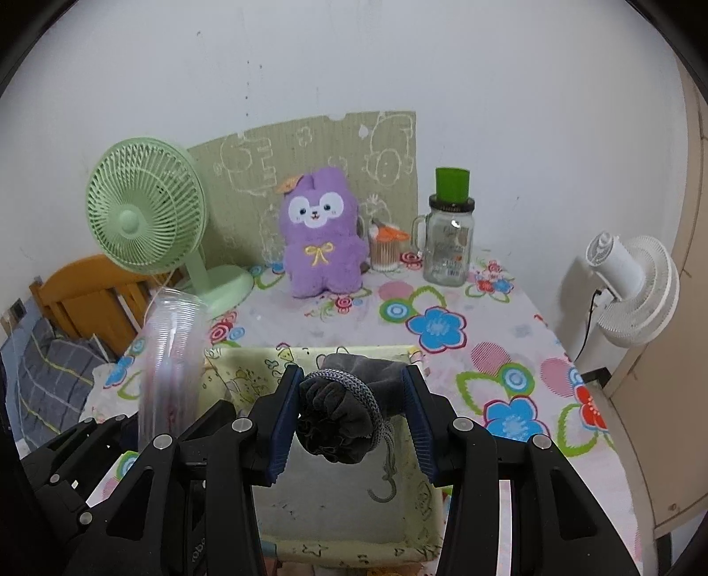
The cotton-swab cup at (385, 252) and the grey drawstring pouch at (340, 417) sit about 39.9 centimetres from each other.
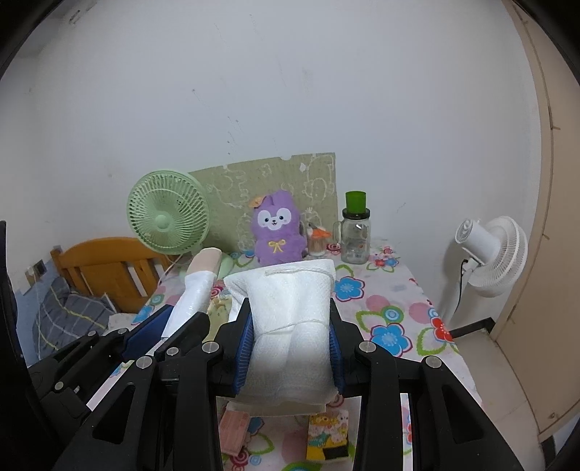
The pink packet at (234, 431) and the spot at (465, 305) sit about 121.9 centimetres from each other.
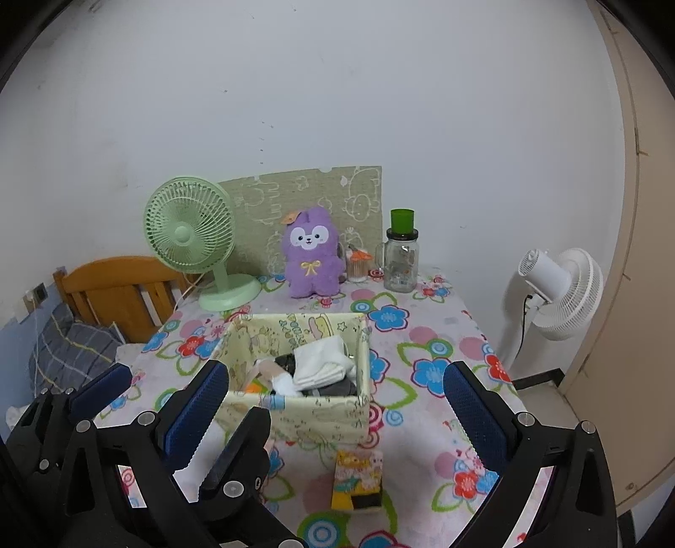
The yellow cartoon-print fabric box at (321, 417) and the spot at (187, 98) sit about 81.3 centimetres from each other.
